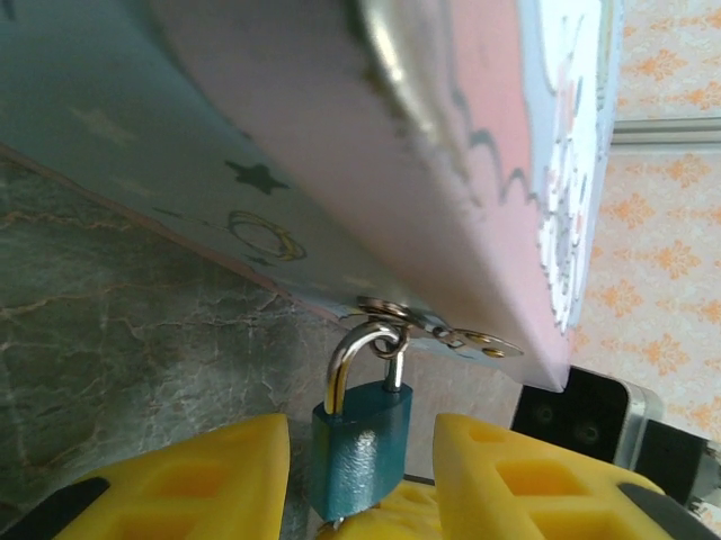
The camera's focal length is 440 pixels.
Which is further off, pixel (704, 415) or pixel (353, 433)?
pixel (704, 415)

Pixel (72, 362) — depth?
83 millimetres

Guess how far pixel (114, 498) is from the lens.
60 millimetres

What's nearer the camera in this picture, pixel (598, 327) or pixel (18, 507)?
pixel (18, 507)

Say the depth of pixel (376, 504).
110 millimetres

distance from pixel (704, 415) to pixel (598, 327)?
164 millimetres

